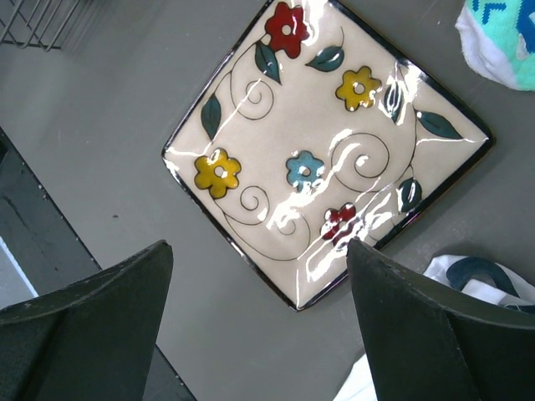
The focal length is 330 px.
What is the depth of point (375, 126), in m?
0.26
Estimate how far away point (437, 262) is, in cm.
25.4
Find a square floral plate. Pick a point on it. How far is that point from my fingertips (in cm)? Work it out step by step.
Where the fingertips would meet: pixel (259, 247), depth ≈ 14.9 cm
Square floral plate: pixel (316, 142), depth ≈ 28.0 cm
Forward = object depth − fingertip depth = 28.0 − 14.9 = 13.1 cm
Right of the fingertips ≈ 4.6 cm
Down from the fingertips ≈ -7.2 cm
Straight-line distance = √(forward² + right² + down²) = √(13.1² + 4.6² + (-7.2)²) = 15.6 cm
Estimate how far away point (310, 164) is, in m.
0.28
